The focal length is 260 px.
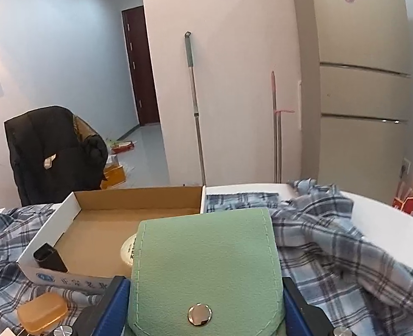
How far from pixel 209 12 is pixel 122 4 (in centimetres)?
323.7

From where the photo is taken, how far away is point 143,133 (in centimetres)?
401.3

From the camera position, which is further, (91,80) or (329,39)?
(91,80)

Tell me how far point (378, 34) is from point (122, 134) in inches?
142.30

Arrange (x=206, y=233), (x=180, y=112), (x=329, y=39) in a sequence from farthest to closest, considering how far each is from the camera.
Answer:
(x=180, y=112)
(x=329, y=39)
(x=206, y=233)

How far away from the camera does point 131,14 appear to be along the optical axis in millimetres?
3759

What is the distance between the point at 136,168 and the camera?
2665mm

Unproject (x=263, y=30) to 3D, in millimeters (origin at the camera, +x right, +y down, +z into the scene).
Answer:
(352, -867, 1439)

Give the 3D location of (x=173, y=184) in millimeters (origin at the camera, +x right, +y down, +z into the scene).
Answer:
(-239, 122, 1912)

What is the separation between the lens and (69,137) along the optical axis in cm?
137.7

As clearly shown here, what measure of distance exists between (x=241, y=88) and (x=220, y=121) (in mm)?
256

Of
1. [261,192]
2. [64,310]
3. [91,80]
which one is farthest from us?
[91,80]

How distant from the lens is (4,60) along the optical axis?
61.22 inches

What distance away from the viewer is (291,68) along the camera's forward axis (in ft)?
4.91

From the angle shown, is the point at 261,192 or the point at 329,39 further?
the point at 329,39

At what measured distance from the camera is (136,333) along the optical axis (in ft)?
0.29

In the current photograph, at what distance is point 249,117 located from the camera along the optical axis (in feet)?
5.44

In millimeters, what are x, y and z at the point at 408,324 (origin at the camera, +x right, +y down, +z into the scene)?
(194, 134, 155)

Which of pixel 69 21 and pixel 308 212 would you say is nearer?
pixel 308 212

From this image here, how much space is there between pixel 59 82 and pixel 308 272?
2866mm

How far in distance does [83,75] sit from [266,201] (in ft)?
10.30

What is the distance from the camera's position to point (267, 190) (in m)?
0.46

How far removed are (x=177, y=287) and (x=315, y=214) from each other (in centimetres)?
29.6
